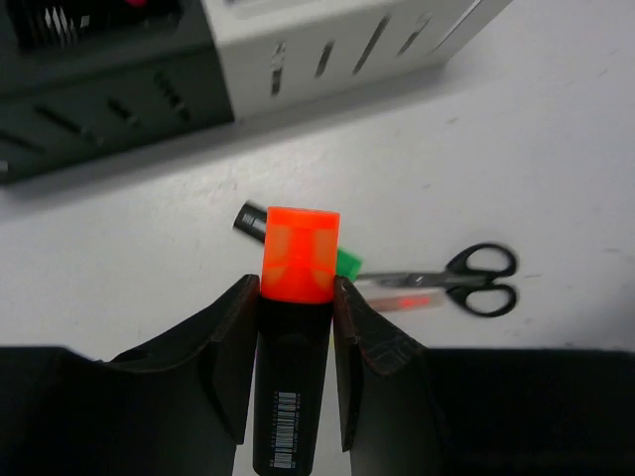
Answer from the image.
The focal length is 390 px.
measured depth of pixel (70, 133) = 0.237 m
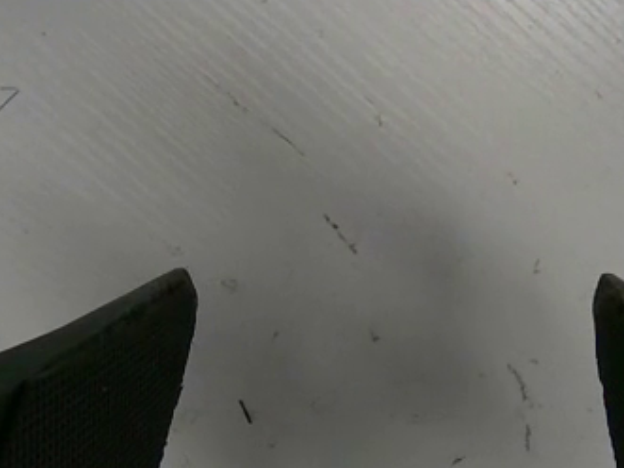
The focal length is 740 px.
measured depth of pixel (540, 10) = 0.215 m
